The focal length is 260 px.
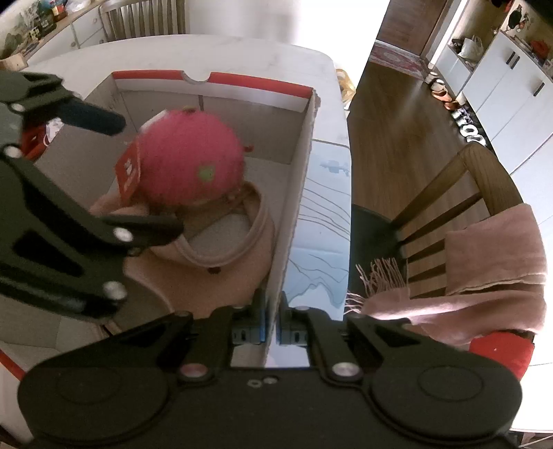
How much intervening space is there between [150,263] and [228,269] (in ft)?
0.208

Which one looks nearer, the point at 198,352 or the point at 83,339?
the point at 198,352

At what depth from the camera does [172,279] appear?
193mm

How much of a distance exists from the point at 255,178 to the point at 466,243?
394 mm

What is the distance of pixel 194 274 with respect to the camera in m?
0.201

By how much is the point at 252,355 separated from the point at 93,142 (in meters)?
0.239

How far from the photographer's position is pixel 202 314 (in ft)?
0.631

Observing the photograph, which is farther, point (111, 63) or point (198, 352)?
point (111, 63)

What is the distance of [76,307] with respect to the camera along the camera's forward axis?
0.058m

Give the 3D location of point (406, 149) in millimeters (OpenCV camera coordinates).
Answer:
(806, -523, 1346)

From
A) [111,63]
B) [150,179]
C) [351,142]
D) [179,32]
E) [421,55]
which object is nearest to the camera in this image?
[150,179]

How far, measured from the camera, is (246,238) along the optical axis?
8.12 inches

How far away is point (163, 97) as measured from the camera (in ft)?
0.682

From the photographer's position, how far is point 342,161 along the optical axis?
296mm

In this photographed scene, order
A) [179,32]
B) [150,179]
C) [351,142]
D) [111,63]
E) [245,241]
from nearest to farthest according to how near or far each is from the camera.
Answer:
[150,179], [245,241], [111,63], [179,32], [351,142]

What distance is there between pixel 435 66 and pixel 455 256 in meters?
2.718

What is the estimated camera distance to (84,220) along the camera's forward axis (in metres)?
0.075

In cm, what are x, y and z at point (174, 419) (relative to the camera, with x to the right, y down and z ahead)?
(-1.9, 3.6, 3.8)

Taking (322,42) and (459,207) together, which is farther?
(322,42)

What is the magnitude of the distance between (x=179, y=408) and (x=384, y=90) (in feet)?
6.920

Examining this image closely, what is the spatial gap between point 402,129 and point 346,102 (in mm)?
512

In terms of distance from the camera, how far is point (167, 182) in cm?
17.7

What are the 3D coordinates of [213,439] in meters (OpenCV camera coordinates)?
(-0.011, 0.037, 0.035)
